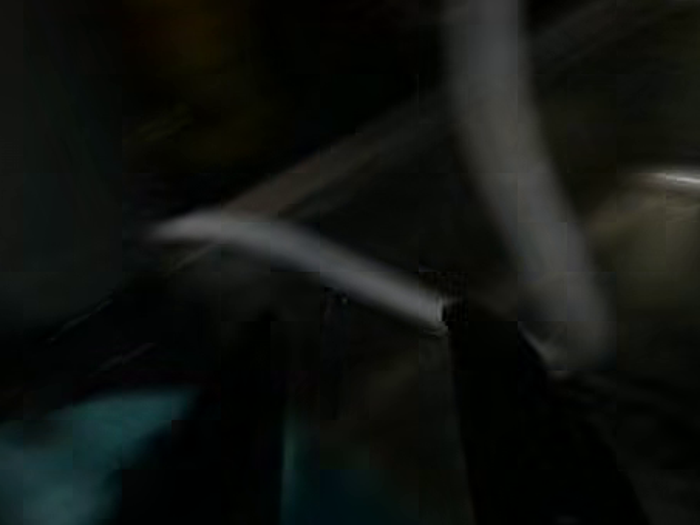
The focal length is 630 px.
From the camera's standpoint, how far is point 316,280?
0.37 m

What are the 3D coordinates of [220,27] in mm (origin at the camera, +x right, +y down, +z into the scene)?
(-68, -124, 322)

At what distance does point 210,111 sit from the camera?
35.0 centimetres

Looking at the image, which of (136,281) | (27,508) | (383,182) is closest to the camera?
(27,508)

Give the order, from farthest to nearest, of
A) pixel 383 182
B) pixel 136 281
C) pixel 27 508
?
pixel 383 182 → pixel 136 281 → pixel 27 508

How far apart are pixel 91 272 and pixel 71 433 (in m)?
0.09

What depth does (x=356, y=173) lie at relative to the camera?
387 millimetres

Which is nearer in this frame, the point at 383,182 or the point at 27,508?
the point at 27,508

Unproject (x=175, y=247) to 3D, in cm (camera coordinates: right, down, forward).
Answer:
(-9.3, -0.8, 33.0)

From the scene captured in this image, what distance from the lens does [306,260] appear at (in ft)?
1.17

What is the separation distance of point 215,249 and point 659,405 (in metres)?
0.37

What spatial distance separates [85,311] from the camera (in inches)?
11.49

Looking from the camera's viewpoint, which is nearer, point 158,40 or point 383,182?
point 158,40

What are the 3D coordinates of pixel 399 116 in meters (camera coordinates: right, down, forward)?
(0.031, -0.094, 0.402)

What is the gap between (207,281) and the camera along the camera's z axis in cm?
33.7

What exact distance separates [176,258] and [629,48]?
1.279 feet

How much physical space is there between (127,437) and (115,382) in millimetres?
61

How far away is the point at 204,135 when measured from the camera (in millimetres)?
358

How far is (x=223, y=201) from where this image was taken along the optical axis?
355 millimetres

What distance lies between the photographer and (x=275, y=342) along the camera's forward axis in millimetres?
93

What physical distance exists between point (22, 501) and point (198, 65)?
0.22m

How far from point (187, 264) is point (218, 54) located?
0.11 metres

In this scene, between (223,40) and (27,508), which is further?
(223,40)
